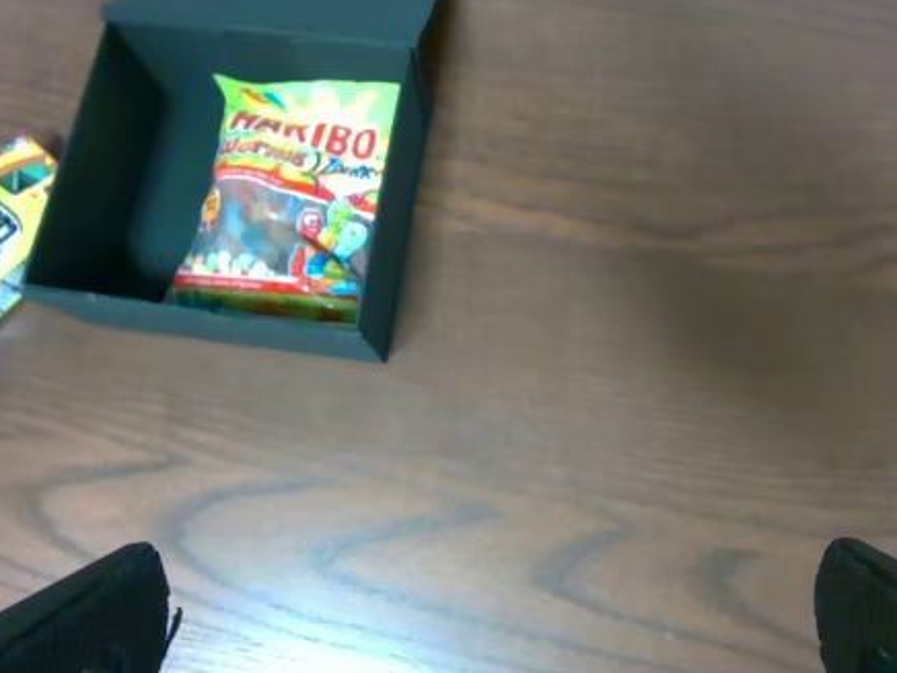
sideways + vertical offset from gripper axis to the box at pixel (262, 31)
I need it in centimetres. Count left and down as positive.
+13.5, -7.9
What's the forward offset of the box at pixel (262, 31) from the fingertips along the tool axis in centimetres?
37.2
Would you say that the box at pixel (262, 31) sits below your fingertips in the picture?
no
